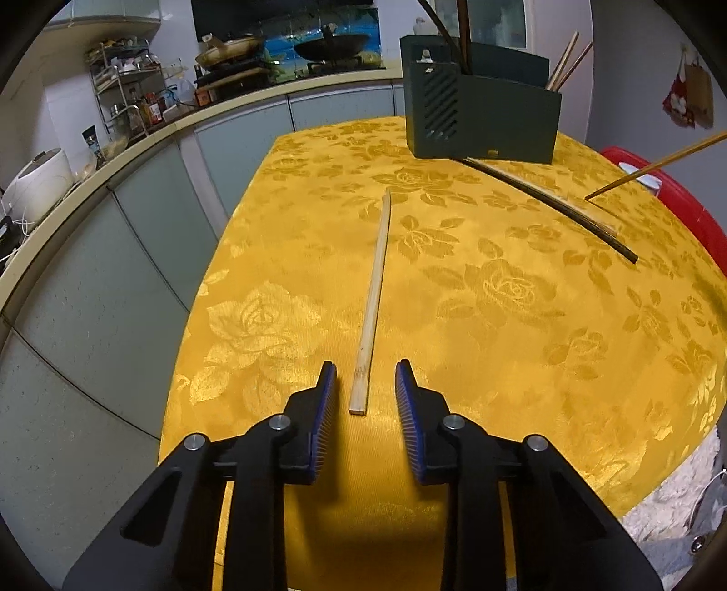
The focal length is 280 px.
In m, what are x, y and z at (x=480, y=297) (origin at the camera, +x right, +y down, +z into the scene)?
(0.069, -0.003, 0.156)

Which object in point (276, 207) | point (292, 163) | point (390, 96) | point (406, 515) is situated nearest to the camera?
point (406, 515)

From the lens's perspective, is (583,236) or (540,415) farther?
(583,236)

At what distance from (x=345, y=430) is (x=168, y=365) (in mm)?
750

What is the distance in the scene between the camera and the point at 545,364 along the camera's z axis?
121 millimetres

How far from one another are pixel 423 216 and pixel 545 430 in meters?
0.180

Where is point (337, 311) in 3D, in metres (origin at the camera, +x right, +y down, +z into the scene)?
(-0.015, 0.005, 0.161)

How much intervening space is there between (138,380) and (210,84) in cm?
104.0

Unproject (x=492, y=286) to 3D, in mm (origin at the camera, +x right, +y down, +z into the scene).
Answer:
(80, -10, 161)

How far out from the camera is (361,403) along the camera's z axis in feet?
0.393

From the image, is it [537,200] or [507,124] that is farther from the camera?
[507,124]

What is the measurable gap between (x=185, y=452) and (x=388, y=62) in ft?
5.366

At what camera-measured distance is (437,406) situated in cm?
8.8

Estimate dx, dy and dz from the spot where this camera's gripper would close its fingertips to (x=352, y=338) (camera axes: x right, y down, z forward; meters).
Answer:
(-0.005, -0.015, 0.016)

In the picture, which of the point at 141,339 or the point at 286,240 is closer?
the point at 286,240

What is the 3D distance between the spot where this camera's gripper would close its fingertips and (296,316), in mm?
56

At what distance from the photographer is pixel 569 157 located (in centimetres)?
32.9

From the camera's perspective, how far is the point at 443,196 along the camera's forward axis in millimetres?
241

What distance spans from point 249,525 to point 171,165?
107.1 cm

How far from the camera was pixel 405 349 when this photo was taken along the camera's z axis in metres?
0.139

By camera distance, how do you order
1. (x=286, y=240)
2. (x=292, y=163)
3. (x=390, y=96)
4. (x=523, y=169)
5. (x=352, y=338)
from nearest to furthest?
(x=352, y=338)
(x=286, y=240)
(x=523, y=169)
(x=292, y=163)
(x=390, y=96)

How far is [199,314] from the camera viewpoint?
0.560ft

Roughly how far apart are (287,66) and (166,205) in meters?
0.969

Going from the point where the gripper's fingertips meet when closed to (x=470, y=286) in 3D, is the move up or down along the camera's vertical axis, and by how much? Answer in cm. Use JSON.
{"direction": "up", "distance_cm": 4.4}

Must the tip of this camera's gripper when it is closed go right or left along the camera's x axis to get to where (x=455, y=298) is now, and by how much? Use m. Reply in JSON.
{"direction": "right", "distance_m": 0.054}

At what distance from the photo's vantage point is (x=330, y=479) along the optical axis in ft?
0.326

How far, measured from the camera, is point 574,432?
3.70 inches
